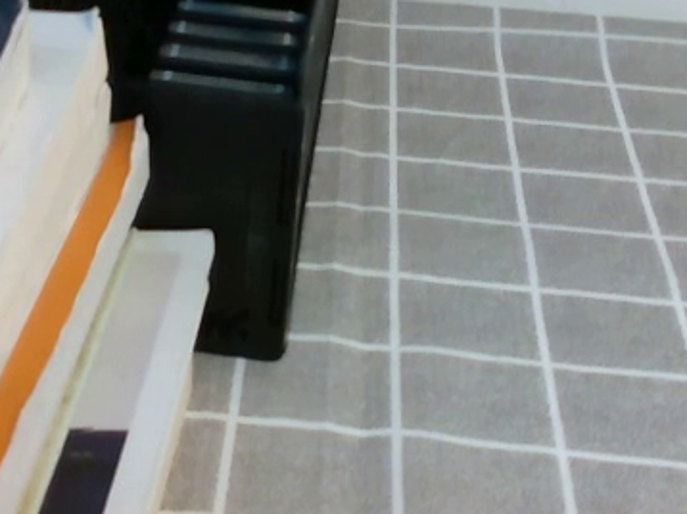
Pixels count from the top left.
> From where the camera sits, does the surface at (440, 275) lie nearer than the surface at (23, 277)? Return JSON.
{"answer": false}
> which is nearer, the surface at (505, 233) or the surface at (233, 309)
Return JSON.
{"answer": "surface at (233, 309)"}
> How far off is the surface at (473, 451) from whoever took this picture? Measure in centimeters. Round it. Return JSON.
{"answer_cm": 34}
> how far away is the surface at (158, 499) from the camera in this shot
Measure in centimeters. Round it. Return JSON.
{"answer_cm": 28}
> The surface at (505, 233) to the surface at (473, 451), how far? Measure in centimeters. Round it. Return JSON.
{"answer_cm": 11}
